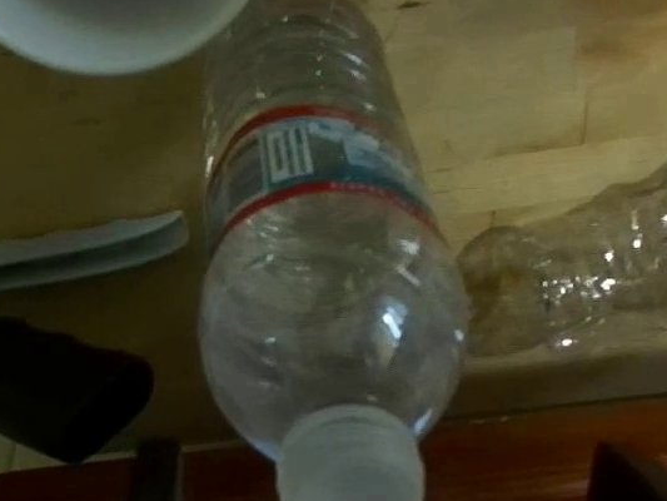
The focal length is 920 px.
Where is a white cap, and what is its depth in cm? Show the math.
Position in the image: (351, 479)
Edges: (275, 477), (424, 477)
Size in the image = 424 − 275 = 149 px
Real size ≈ 2.8 cm
Depth = focal length × real size ÷ size in the image = 920 × 2.8 ÷ 149 = 17.3 cm
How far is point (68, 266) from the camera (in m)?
0.36
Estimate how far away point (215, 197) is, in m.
0.23
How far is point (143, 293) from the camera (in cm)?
38.3
